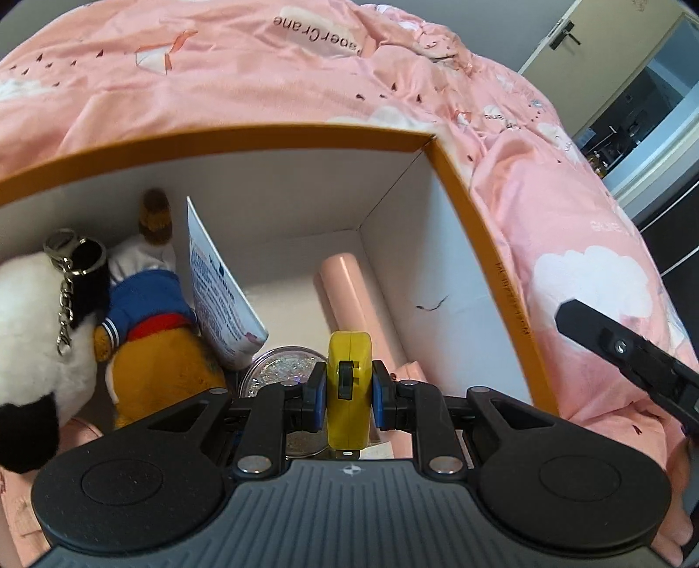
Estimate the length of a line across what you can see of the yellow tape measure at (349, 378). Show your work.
Actual size ≈ 5.3 cm
Endpoints: (349, 331), (349, 450)
Apparent size = 450 - 331 = 119 px
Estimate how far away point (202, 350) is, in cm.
14.9
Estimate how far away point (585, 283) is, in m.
0.27
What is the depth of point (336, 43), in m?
0.44
